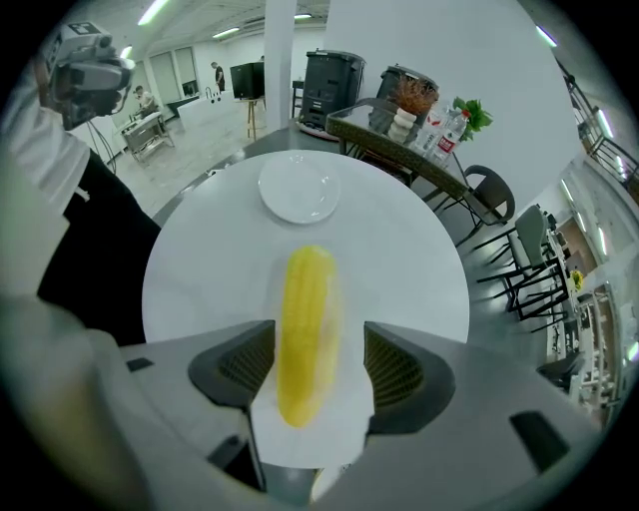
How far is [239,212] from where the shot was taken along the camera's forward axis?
0.665ft

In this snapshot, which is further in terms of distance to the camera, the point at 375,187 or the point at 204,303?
the point at 375,187

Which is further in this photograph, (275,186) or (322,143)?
(322,143)

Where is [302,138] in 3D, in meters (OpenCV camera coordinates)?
(-0.191, -1.409, 1.634)

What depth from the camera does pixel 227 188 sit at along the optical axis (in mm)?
221

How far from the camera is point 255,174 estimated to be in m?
0.243

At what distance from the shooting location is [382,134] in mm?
474

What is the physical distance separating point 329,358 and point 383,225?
0.675ft

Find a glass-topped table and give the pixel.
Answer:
(399, 131)

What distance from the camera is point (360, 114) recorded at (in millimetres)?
594

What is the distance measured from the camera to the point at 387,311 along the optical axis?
174 millimetres

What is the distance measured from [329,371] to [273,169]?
0.300 m

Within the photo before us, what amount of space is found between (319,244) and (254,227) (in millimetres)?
93

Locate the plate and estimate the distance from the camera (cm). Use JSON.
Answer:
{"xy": [298, 193], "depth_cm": 22.5}

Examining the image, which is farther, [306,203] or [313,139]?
[313,139]

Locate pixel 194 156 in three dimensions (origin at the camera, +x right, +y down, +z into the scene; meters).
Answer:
(-1.865, -1.426, 1.676)

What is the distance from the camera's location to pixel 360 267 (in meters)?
0.195

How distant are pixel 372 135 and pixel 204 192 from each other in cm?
56.6

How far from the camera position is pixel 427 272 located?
206 mm

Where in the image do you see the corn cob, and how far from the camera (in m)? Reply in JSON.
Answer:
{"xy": [308, 330], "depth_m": 0.132}
